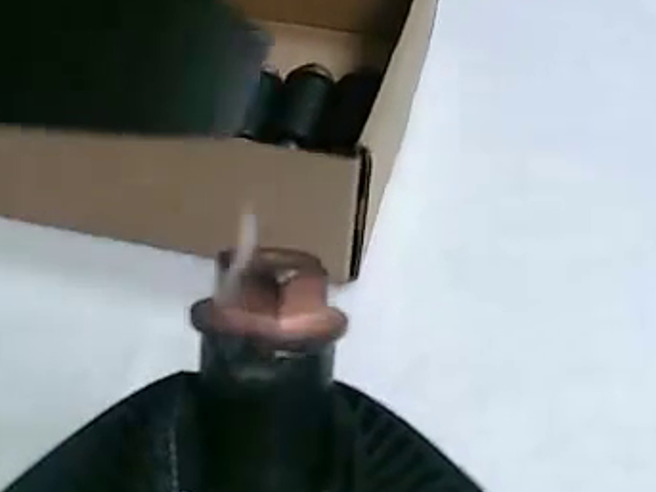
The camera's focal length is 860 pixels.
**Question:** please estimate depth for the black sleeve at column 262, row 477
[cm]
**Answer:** approx. 11.9 cm

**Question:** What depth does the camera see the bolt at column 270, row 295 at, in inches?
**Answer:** approx. 4.5 in

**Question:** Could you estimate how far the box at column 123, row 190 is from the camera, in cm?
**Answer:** approx. 26.7 cm

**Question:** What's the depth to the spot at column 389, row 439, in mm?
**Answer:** approx. 118 mm

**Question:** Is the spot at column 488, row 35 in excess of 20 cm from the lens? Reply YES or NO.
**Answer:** YES

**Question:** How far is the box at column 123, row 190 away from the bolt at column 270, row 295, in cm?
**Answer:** approx. 16.5 cm

